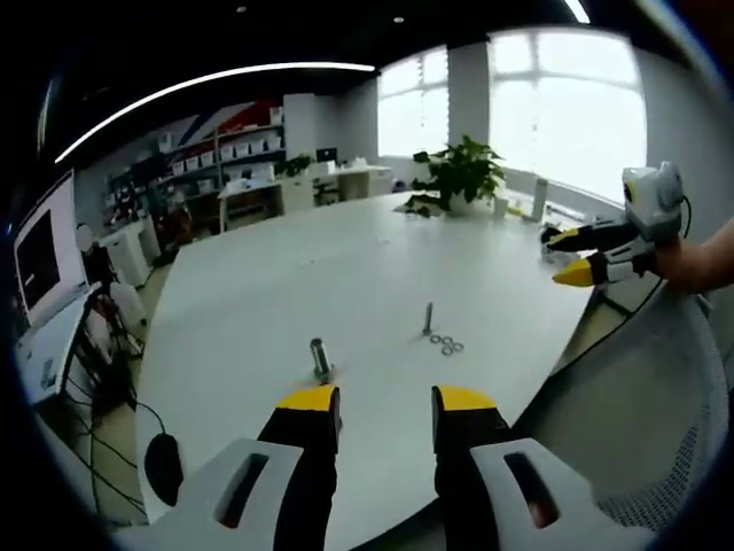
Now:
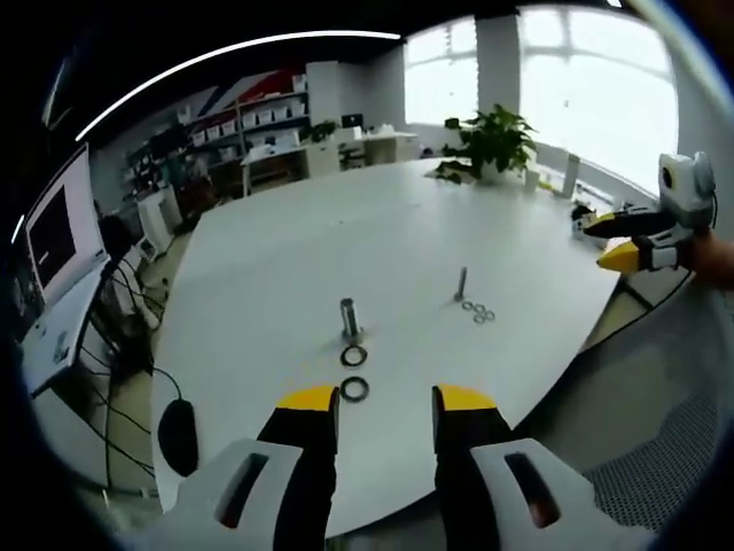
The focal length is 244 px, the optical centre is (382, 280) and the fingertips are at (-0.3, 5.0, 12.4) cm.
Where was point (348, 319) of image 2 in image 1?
[318, 358]
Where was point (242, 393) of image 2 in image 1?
[223, 428]
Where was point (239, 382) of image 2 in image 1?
[219, 418]
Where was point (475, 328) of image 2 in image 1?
[444, 360]
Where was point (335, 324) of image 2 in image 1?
[306, 362]
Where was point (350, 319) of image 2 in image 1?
[320, 358]
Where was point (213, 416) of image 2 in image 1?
[197, 448]
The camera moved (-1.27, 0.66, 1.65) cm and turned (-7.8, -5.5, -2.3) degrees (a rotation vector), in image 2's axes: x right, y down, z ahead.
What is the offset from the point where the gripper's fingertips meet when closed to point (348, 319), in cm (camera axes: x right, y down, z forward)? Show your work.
Match in image 1: (318, 358)
Lens distortion: small
Without the rotation = (318, 358) rotated by (7.8, 5.5, 2.3) degrees = (342, 320)
Disparity in x = 342 - 348 = -6 px, too small to triangulate
Estimated depth ≈ 30.3 cm
Right of the camera ≈ -4.3 cm
Down from the camera ≈ 5.0 cm
From the fingertips = (right, down, depth) - fingertips = (-4.3, 5.0, 30.3) - (-0.3, 5.0, 12.4) = (-4.0, 0.0, 17.9) cm
Between the fingers? no
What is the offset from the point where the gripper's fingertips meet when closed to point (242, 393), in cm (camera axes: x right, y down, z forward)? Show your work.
Match in image 1: (223, 428)
Lens distortion: too large to triangulate
Estimated depth ≈ 25.6 cm
Right of the camera ≈ -18.3 cm
Down from the camera ≈ 14.8 cm
From the fingertips = (right, down, depth) - fingertips = (-18.3, 14.8, 25.6) - (-0.3, 5.0, 12.4) = (-18.0, 9.8, 13.2) cm
Between the fingers? no
